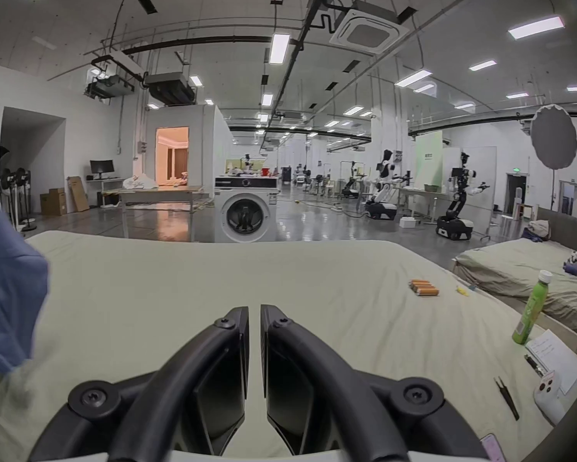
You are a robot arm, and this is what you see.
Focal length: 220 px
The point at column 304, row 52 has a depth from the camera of 5.722 m.
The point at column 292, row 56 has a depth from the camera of 3.903 m.
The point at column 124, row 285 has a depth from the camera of 0.502 m.
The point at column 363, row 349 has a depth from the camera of 0.387 m.
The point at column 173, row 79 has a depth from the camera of 4.143 m.
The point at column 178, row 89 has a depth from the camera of 4.491 m.
